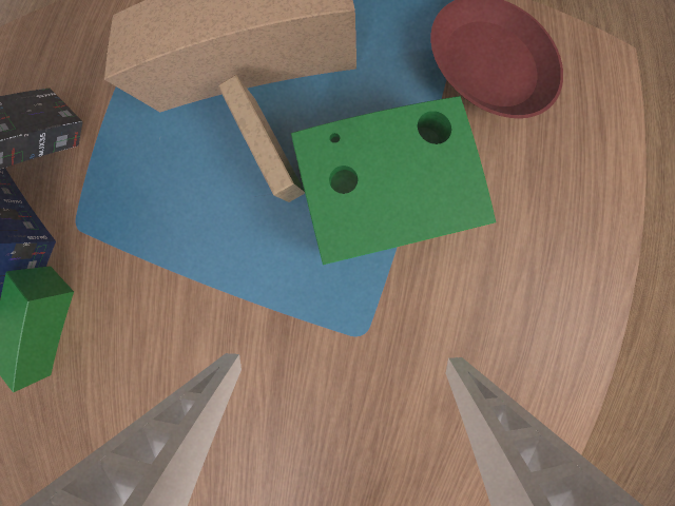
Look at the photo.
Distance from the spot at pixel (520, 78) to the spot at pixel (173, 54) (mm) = 223 mm
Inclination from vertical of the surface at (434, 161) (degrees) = 90°
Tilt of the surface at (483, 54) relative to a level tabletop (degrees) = 0°
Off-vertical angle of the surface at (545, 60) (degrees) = 39°
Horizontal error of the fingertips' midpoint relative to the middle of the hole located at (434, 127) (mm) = 105 mm
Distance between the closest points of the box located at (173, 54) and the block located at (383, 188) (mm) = 50 mm
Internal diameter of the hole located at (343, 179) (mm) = 14 mm
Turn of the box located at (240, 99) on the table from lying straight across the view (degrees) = 62°
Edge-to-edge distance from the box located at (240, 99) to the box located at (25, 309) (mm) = 201 mm
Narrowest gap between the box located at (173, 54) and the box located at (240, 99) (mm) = 10 mm
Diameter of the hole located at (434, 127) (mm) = 18 mm
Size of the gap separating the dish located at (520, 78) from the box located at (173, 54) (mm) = 48 mm
